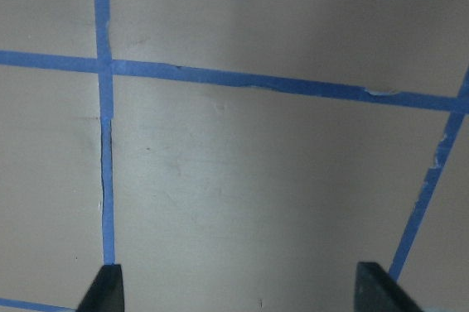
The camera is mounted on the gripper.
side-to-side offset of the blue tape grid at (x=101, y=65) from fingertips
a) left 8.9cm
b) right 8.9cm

a

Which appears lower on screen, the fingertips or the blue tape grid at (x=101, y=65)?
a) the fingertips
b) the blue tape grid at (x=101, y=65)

a

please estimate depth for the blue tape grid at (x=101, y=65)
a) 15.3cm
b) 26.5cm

b

